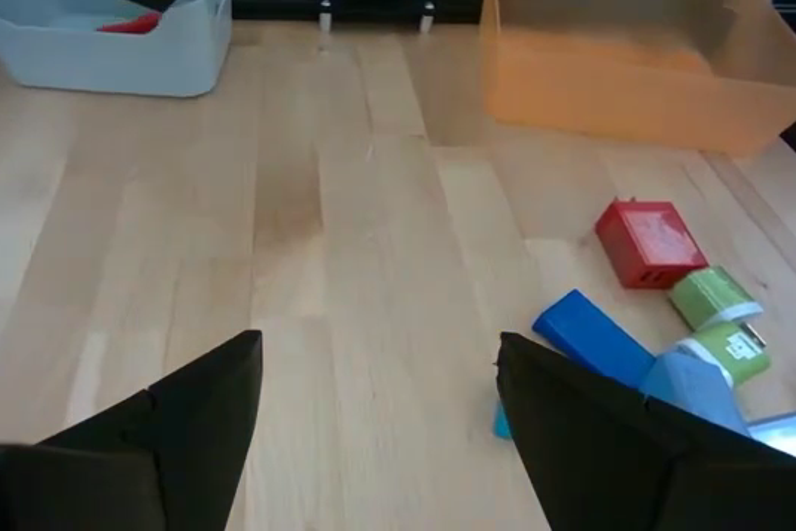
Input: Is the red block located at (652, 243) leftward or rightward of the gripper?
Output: Right.
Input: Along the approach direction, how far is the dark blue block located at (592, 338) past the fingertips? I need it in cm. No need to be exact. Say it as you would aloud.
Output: Fifteen centimetres.
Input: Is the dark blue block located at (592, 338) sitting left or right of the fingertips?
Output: Right.
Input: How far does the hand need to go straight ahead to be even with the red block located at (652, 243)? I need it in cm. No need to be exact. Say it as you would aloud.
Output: Twenty centimetres.
